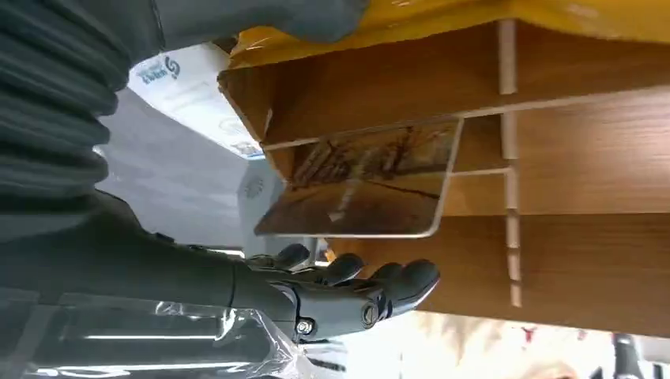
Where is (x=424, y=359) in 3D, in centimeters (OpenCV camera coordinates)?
(16.5, 31.1, 63.0)

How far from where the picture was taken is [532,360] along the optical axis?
2.222 ft

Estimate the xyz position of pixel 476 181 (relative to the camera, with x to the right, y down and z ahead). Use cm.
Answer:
(8.3, -0.6, 20.2)

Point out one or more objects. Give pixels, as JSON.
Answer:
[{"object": "box", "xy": [585, 141]}, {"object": "shiny brown card", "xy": [366, 182]}]

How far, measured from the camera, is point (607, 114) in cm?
14.4

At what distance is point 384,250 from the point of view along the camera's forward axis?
249mm

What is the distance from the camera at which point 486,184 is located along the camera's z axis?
0.20 metres

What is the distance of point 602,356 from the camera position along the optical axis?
0.72 m

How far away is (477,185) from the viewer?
20.5cm

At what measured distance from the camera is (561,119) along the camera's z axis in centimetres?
15.2

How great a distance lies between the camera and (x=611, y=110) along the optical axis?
5.62 inches
